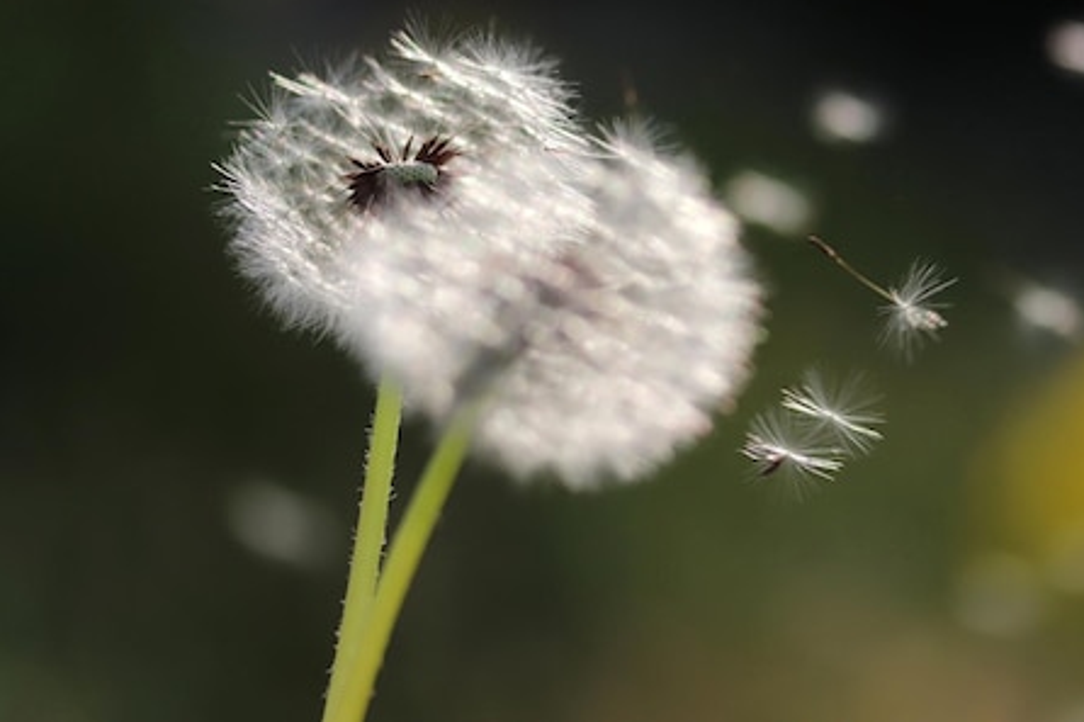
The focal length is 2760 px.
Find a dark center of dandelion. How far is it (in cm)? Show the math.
Position in the image: (399, 171)
Opposite edges: (348, 190), (458, 149)
Span in the image = √((458 − 348)² + (190 − 149)²) = 117 px
Real span ≈ 1.3 cm
Distance from the camera = focal length × real span / span in the image = 2760 × 1.3 / 117 = 30.7 cm
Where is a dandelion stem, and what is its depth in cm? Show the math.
Position in the image: (368, 531)
Opposite edges: (331, 703), (390, 382)
Span in the image = √((390 − 331)² + (703 − 382)²) = 326 px
Real span ≈ 3.3 cm
Distance from the camera = focal length × real span / span in the image = 2760 × 3.3 / 326 = 27.9 cm
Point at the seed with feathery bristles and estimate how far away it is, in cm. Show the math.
Position in the image: (902, 300)
Opposite edges: (810, 237), (944, 326)
Span in the image = √((944 − 810)² + (326 − 237)²) = 161 px
Real span ≈ 1.8 cm
Distance from the camera = focal length × real span / span in the image = 2760 × 1.8 / 161 = 30.9 cm
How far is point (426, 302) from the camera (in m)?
0.295
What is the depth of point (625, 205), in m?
0.319
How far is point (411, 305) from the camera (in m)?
0.295
